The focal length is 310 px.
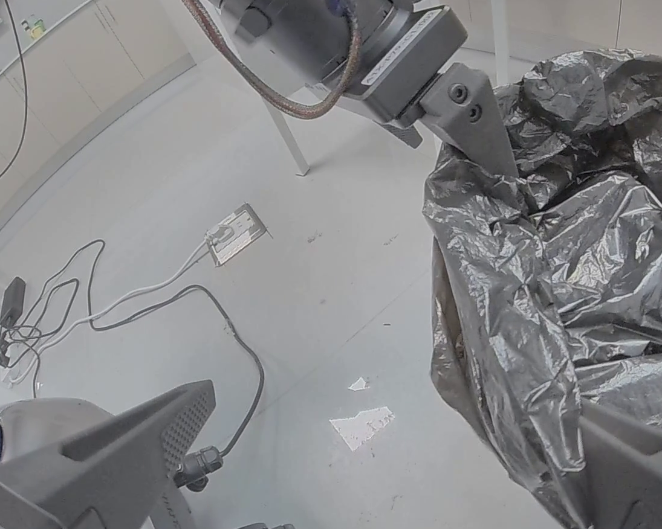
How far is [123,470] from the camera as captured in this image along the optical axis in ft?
0.18

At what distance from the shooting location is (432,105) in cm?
9.6

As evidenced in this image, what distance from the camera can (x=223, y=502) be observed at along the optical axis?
340 millimetres

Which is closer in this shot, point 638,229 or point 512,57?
point 638,229

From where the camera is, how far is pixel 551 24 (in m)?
0.45

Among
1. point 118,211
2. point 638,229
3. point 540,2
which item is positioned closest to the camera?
point 638,229

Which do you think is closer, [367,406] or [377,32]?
[377,32]

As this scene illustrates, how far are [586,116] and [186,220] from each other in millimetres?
764

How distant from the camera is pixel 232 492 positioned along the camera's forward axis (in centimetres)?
34.5

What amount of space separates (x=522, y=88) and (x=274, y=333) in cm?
42.0

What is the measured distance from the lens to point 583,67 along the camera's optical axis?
98 mm

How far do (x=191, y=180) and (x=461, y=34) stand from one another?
860 mm

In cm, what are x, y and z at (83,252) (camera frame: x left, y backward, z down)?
(77.4, -83.7, -1.7)

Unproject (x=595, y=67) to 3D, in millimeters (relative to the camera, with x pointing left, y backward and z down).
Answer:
(-122, -97, -88)

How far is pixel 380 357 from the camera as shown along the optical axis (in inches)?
14.94

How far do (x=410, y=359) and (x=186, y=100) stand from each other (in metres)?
1.57

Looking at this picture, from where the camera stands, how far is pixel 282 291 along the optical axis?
490 millimetres

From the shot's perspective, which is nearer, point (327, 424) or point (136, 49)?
point (327, 424)

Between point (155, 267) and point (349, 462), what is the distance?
1.848 ft

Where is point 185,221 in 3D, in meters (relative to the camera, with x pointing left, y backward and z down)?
(0.347, -0.709, -0.097)

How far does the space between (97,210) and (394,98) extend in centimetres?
124.4

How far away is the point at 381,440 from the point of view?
12.81 inches

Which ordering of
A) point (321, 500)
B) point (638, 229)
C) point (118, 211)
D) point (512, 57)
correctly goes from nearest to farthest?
point (638, 229), point (321, 500), point (512, 57), point (118, 211)
